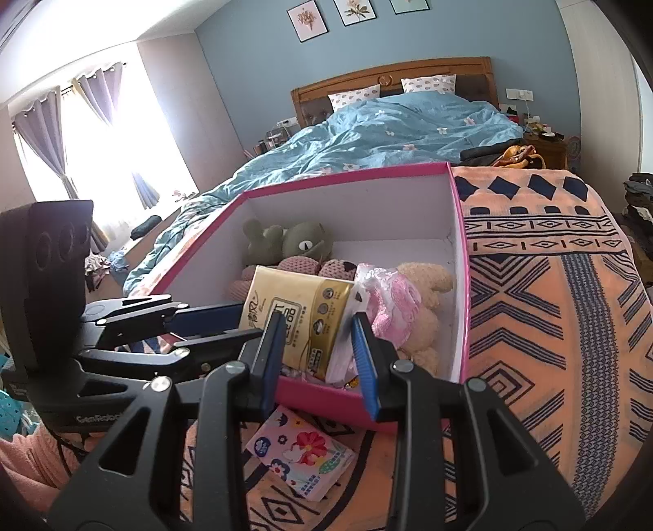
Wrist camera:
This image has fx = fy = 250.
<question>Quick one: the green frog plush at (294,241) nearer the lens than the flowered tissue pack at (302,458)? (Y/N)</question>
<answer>N</answer>
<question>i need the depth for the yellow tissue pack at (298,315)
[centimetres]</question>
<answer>12.7 cm</answer>
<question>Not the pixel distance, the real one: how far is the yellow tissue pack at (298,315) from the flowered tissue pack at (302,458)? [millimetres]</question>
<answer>116 mm</answer>
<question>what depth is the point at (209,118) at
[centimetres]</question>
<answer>222.9 cm</answer>
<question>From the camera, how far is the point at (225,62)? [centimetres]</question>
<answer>195.5 cm</answer>
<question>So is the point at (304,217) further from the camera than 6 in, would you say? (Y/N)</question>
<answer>Y</answer>
